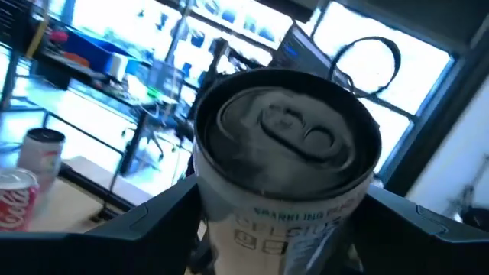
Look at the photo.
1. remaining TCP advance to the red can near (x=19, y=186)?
around 19.6 cm
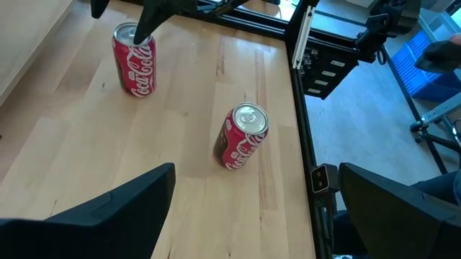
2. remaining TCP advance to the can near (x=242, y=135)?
around 20.7 cm
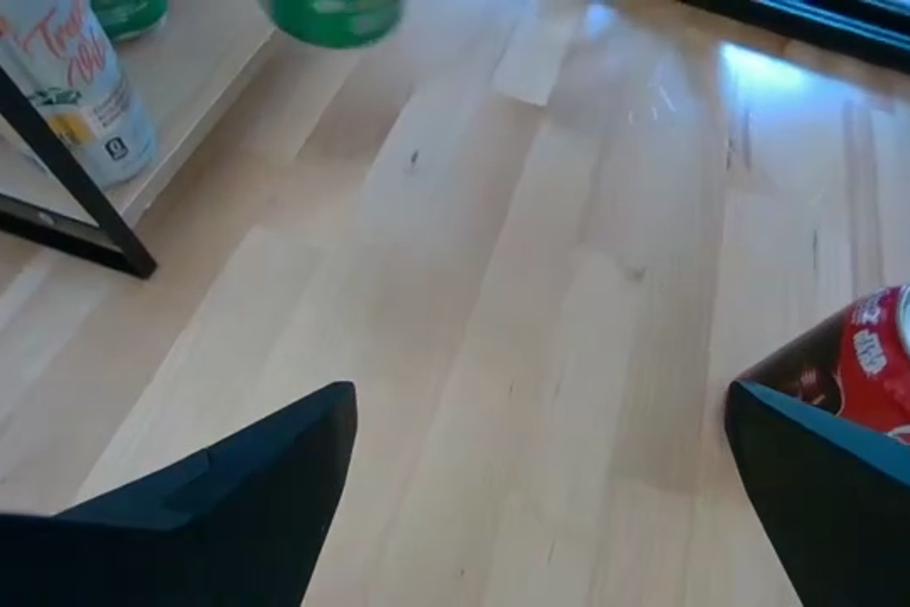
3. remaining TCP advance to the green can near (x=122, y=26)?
around 22.8 cm
